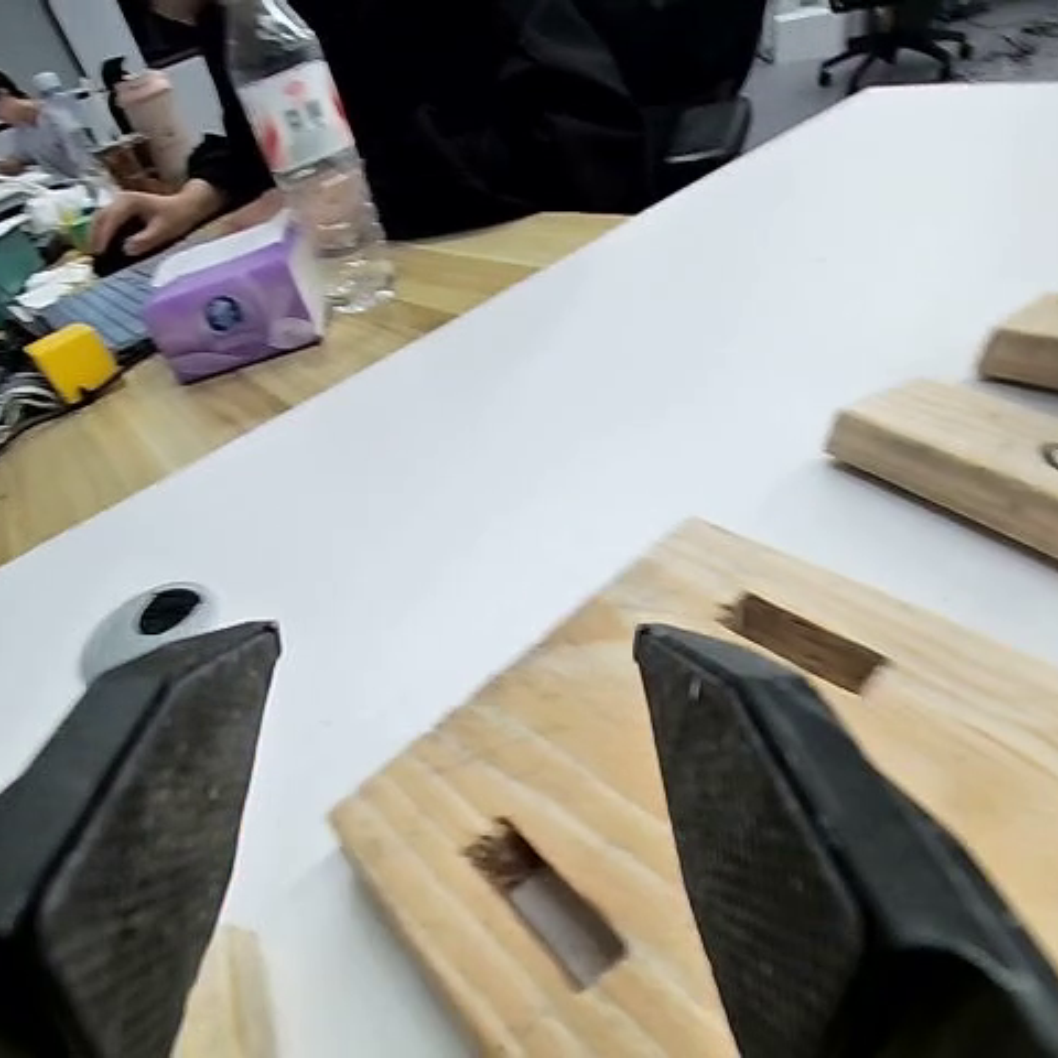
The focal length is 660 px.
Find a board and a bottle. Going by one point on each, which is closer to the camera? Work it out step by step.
Board: pixel (1041, 479), depth ≈ 18.4 cm
Bottle: pixel (281, 76), depth ≈ 44.9 cm
Comparison: 18.4 < 44.9
Answer: board
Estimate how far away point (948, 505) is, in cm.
20.5
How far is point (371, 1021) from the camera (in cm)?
14.9
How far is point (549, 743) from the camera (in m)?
0.159
